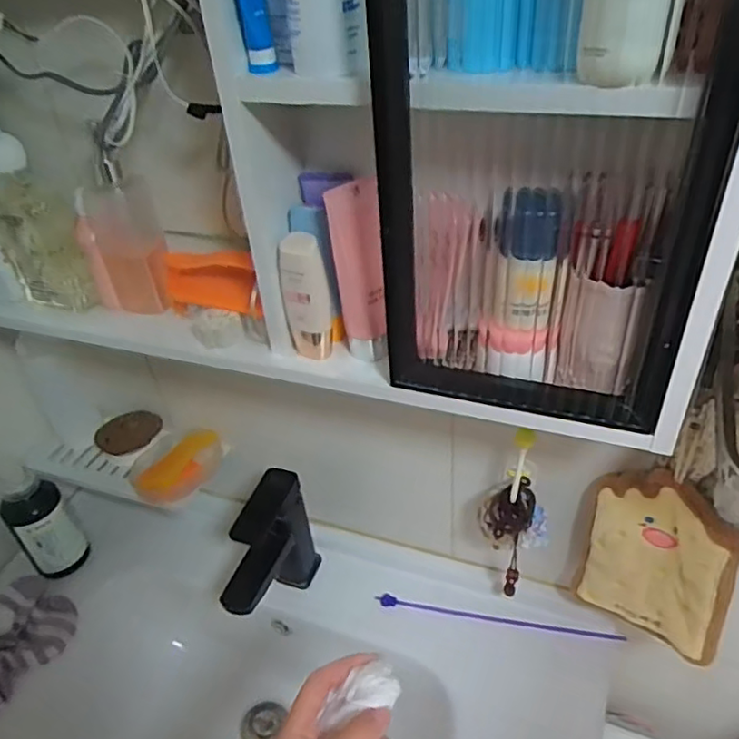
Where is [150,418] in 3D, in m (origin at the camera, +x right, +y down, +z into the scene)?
(-0.292, 0.066, 0.833)

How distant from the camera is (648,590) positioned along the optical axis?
0.62 m

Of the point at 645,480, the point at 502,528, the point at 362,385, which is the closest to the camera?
the point at 362,385

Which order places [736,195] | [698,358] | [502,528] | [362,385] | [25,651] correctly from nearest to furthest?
[736,195] → [698,358] → [362,385] → [502,528] → [25,651]

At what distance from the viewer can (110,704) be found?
73.7 centimetres

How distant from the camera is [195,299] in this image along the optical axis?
64.1cm

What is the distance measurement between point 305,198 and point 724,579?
0.49 m

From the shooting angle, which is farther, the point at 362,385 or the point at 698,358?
the point at 362,385

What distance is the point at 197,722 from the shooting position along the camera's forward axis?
795 millimetres

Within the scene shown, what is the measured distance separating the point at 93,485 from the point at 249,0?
25.73 inches

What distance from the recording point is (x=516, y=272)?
1.380 feet

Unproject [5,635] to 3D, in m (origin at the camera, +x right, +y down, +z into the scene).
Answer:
(-0.411, 0.302, 0.701)

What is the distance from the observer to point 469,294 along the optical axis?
0.45 meters

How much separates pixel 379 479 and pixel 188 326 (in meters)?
0.34

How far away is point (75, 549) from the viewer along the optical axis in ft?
2.65

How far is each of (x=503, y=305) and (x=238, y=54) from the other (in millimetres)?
245

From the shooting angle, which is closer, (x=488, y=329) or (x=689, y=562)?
(x=488, y=329)

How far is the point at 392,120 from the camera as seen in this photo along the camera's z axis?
383mm

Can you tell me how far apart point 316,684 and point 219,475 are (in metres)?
0.44

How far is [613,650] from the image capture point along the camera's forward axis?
2.236ft

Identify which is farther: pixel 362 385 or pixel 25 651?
pixel 25 651

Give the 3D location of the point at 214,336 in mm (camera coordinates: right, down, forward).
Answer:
(-140, -30, 568)

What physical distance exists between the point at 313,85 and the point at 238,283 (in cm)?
25.8
